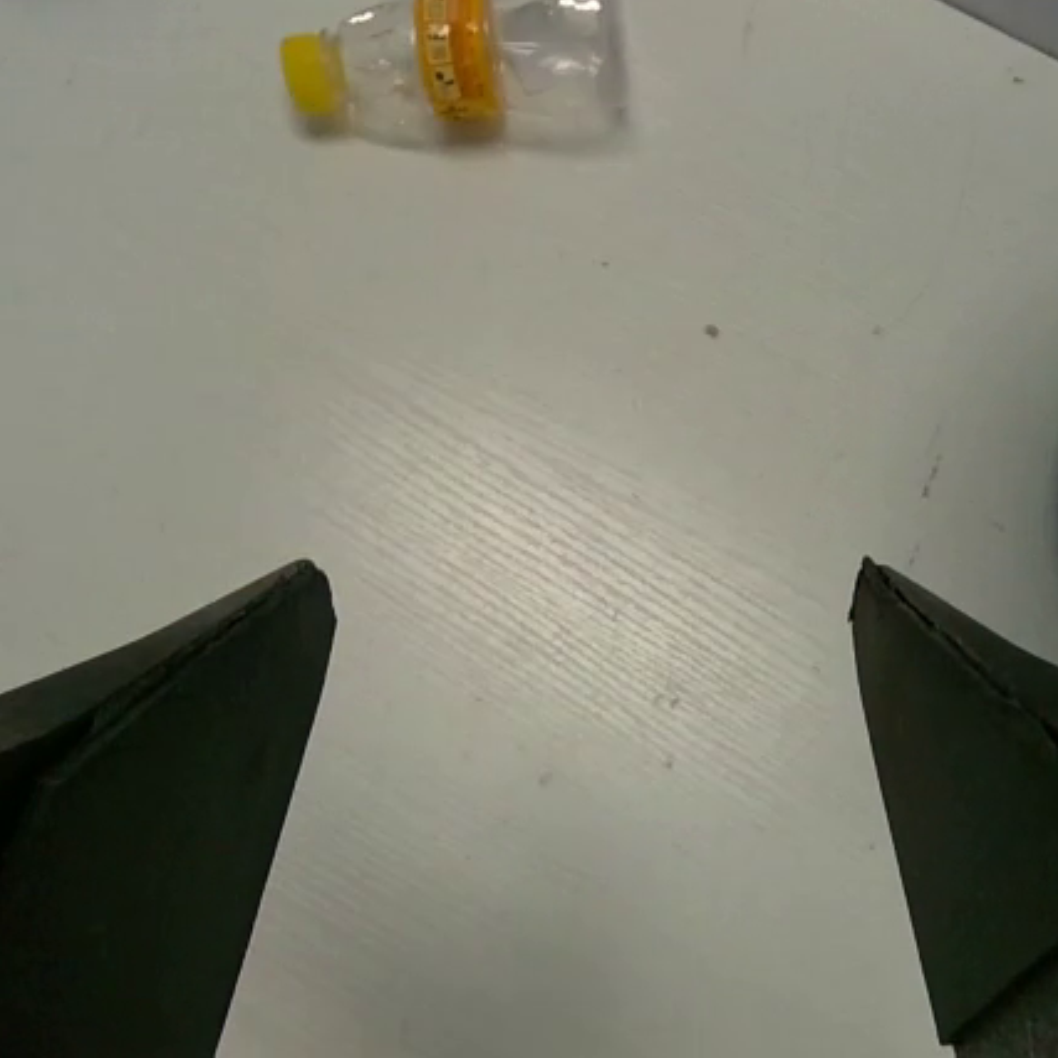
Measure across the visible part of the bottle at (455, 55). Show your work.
Actual size ≈ 14.9 cm
Edge pixels: (284, 70), (620, 42)
Size in the image = √((620 - 284)² + (70 - 42)²) = 337 px
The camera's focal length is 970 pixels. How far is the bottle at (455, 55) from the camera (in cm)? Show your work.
Depth = focal length × actual size / size in the image = 970 × 14.9 / 337 = 42.9 cm
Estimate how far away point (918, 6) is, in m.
0.476
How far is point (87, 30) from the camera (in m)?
0.443
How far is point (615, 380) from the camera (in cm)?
41.2
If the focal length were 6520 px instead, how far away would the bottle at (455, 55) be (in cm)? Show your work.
Depth = focal length × actual size / size in the image = 6520 × 14.9 / 337 = 288.3 cm
